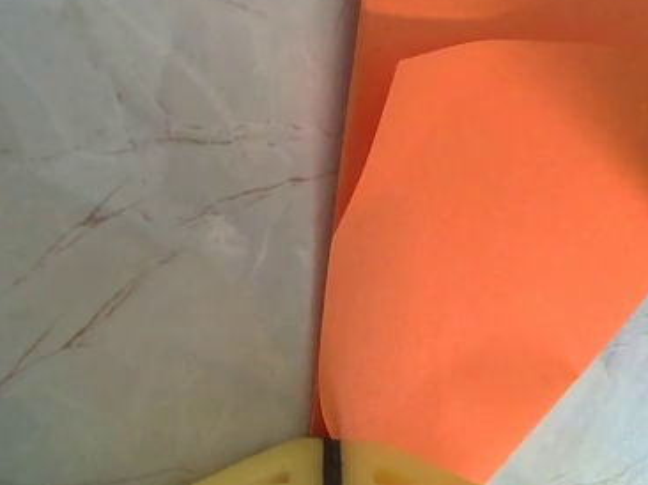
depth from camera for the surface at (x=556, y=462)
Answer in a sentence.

The distance between the lens and the surface at (x=556, y=462) is 15cm.

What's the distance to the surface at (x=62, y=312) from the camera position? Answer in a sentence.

By my estimate, the surface at (x=62, y=312) is 6cm from the camera.

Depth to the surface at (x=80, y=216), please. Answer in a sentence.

Relative to the camera, the surface at (x=80, y=216) sits at a depth of 6cm.

